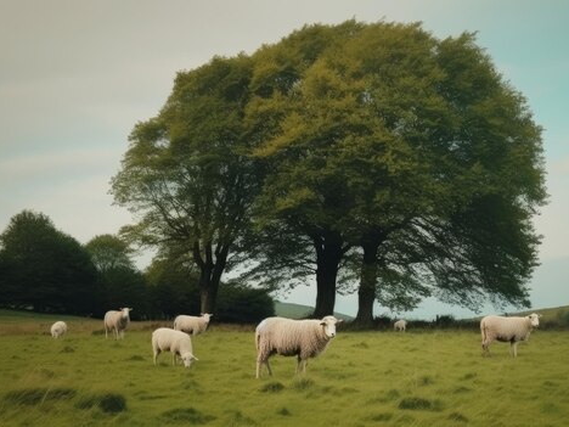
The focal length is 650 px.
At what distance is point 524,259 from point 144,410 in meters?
28.3

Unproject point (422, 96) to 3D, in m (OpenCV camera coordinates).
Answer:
(6.70, -5.67, 31.34)

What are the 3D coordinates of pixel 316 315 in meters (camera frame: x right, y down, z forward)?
(1.77, 5.59, 35.64)

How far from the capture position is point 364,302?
118ft

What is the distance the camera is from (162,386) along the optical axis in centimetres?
1441

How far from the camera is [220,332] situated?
32.2 meters

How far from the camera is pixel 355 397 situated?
1277cm

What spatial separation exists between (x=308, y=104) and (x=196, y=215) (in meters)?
10.6

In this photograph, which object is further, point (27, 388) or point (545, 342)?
point (545, 342)

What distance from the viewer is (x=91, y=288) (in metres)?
74.5

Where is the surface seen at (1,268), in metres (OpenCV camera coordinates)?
(-30.03, 5.82, 70.92)

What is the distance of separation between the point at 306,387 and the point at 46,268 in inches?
2495

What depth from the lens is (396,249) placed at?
3626 cm

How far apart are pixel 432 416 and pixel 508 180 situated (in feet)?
77.6

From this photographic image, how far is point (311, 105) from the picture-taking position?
1278 inches

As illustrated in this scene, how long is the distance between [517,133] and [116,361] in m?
24.5

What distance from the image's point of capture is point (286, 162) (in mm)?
33068

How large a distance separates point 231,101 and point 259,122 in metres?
4.47

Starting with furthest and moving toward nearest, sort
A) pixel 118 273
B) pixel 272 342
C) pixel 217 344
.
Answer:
1. pixel 118 273
2. pixel 217 344
3. pixel 272 342

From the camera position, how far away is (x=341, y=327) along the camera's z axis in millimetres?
34393

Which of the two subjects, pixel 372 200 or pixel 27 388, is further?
pixel 372 200

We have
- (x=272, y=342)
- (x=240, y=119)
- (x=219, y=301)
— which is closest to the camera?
(x=272, y=342)

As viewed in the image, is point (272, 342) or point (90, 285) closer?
point (272, 342)
